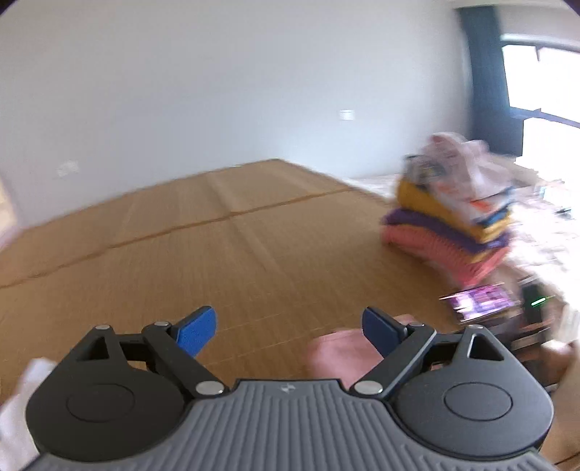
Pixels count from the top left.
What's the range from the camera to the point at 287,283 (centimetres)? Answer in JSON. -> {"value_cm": 37.7}
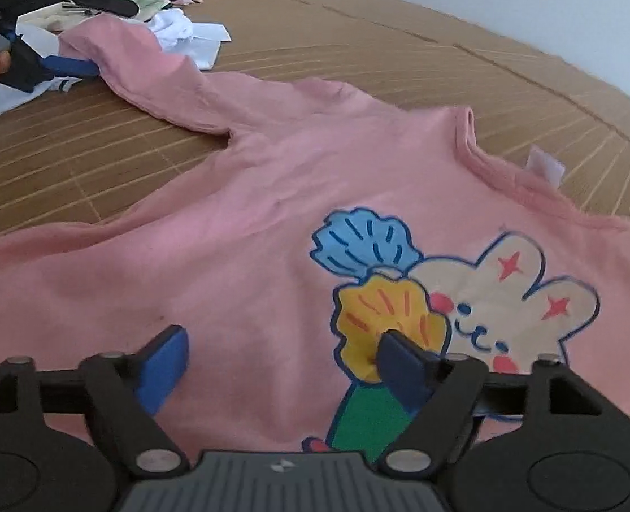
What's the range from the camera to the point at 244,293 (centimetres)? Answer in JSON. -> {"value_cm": 18.7}
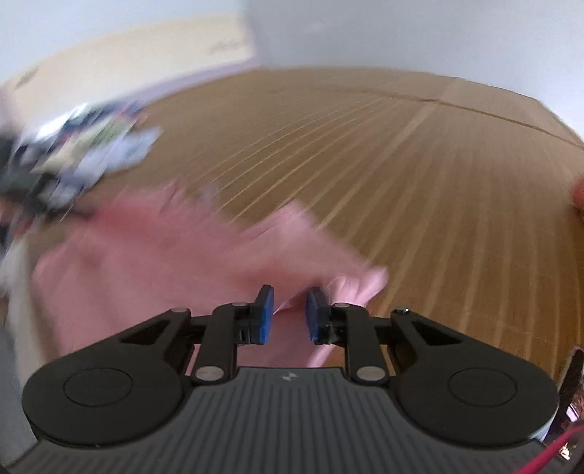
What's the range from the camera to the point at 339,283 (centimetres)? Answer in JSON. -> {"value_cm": 15.6}
